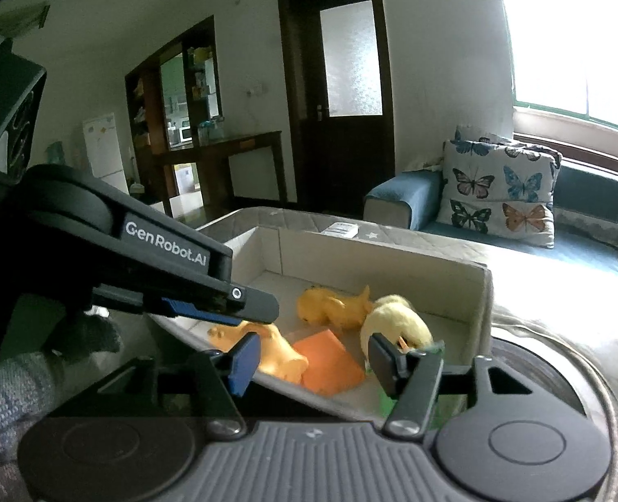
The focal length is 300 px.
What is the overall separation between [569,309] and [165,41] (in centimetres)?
409.3

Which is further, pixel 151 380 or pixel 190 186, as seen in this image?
pixel 190 186

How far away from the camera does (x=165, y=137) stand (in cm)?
400.0

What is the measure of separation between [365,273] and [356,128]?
2.12 meters

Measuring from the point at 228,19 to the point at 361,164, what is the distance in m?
1.90

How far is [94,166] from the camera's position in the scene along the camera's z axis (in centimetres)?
319.1

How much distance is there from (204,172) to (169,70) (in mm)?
1804

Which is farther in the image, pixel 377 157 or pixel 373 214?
pixel 377 157

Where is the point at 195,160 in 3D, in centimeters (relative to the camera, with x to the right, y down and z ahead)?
(-83.0, -67.4, 206.7)

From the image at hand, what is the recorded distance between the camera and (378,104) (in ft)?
6.82

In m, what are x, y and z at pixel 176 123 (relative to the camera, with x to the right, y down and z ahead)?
(-2.004, -1.949, 4.016)

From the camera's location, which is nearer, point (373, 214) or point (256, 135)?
point (373, 214)

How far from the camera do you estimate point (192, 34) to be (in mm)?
2459

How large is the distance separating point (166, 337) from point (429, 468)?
0.24 meters

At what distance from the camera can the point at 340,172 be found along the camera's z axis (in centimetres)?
240.1

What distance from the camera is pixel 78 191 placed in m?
0.06

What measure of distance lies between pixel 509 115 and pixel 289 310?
1.79 metres

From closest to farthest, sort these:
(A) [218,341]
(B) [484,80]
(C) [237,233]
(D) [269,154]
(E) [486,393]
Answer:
1. (E) [486,393]
2. (A) [218,341]
3. (C) [237,233]
4. (B) [484,80]
5. (D) [269,154]

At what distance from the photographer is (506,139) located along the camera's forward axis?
4.164 feet

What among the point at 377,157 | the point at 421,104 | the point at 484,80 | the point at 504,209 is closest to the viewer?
the point at 504,209

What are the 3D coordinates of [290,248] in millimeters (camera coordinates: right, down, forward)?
(-22, -3, 366)

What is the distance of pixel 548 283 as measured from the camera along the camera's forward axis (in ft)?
1.06

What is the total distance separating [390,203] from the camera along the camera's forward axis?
1.16 m
